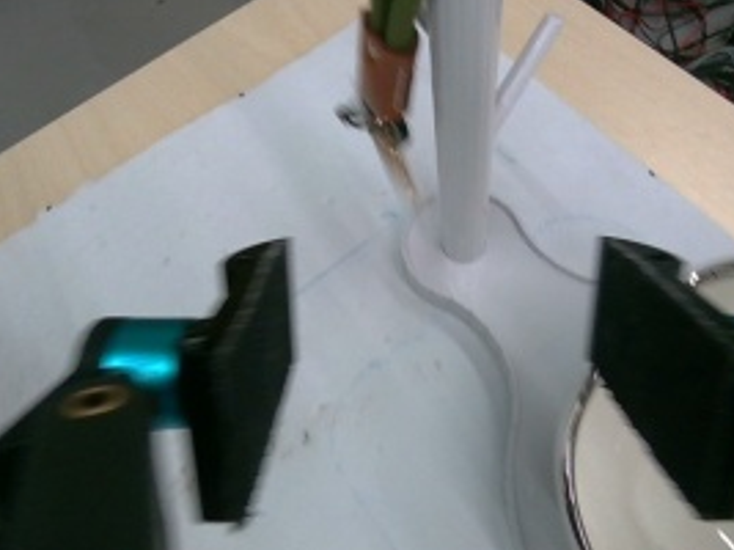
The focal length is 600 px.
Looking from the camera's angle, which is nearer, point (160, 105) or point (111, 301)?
point (111, 301)

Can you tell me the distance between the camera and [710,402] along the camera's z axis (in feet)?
0.25

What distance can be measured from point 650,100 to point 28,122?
1.30 m

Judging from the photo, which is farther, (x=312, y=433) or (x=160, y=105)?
(x=160, y=105)

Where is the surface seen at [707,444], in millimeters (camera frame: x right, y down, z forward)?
(44, 22, 76)

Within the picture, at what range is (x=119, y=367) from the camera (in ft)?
0.25

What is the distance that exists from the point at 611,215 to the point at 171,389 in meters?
0.26

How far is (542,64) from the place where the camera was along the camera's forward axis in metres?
0.35

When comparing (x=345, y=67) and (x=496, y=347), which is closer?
(x=496, y=347)

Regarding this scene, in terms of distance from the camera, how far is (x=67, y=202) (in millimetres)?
341

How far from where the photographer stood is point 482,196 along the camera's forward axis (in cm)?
22.8

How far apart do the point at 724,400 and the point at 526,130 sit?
26.3 centimetres

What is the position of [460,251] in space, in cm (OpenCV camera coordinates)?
(4.2, -1.0, 26.5)

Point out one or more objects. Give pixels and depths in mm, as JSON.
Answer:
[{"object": "small brown tag", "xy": [386, 67], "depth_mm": 160}]

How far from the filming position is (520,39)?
35.9cm

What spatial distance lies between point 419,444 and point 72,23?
4.862 feet

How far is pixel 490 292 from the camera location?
265mm

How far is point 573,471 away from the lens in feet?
0.58
